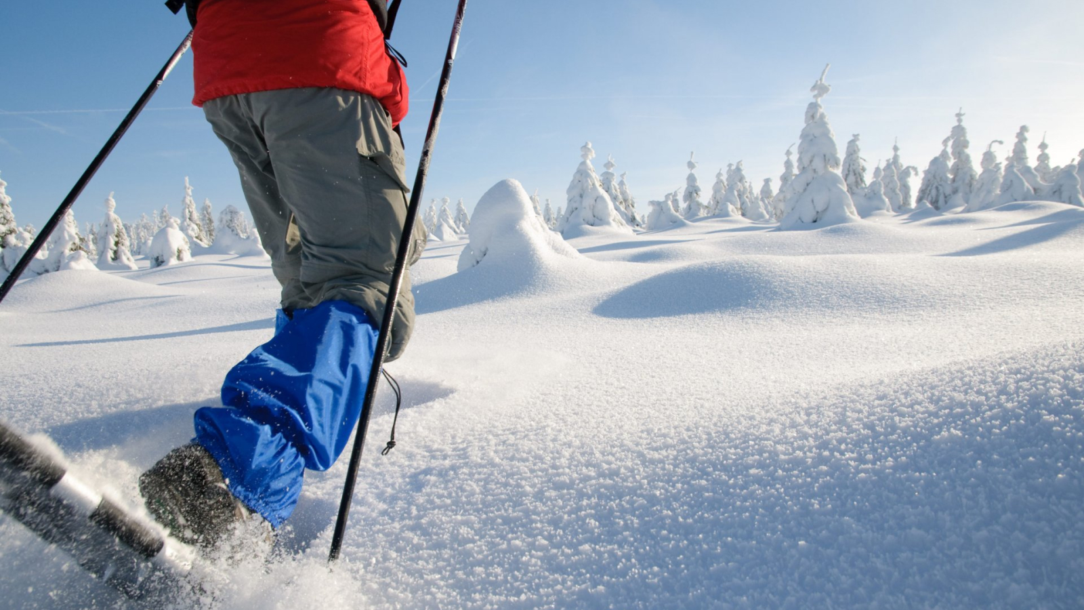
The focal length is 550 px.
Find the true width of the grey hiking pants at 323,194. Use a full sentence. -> Edge to edge, the grey hiking pants at 323,194 spans 33.9 cm.
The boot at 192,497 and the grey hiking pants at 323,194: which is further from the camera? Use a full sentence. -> In this photo, of the boot at 192,497 and the grey hiking pants at 323,194, the more distant one is the grey hiking pants.
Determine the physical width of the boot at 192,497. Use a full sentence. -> The boot at 192,497 is approximately 11.5 cm in width.
